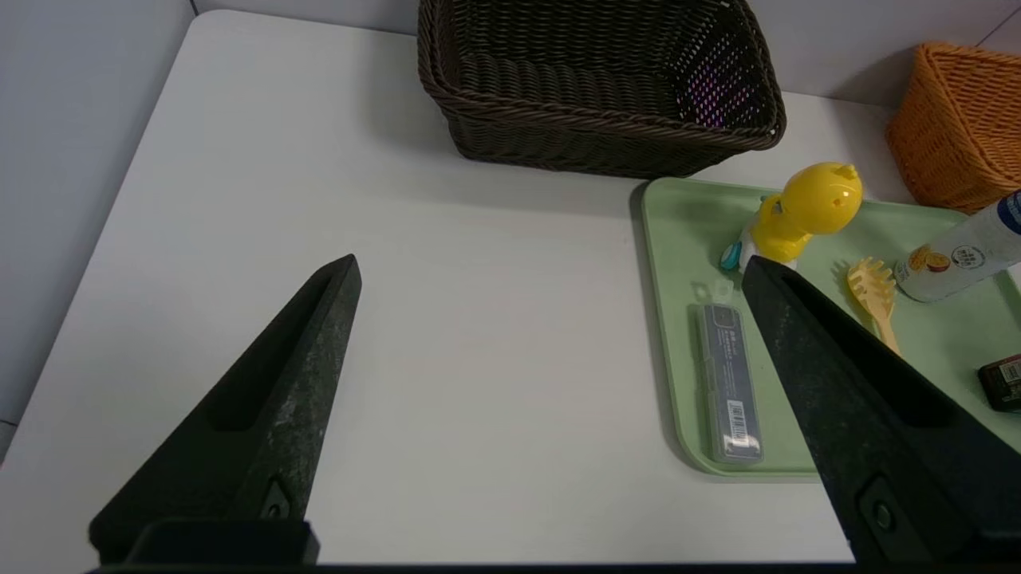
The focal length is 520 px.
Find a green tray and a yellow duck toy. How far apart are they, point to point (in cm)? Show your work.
Green tray: pixel (959, 333), depth ≈ 46.9 cm
Yellow duck toy: pixel (814, 210), depth ≈ 37.9 cm
Gap across the image ≈ 21.4 cm
Depth gap = 46.9 - 37.9 = 9.0 cm
Straight-line distance = √(gap across the image² + depth gap²) = √(21.4² + 9.0²) = 23.2 cm
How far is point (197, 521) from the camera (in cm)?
6.1
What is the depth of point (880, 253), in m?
0.50
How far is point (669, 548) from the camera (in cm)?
34.4
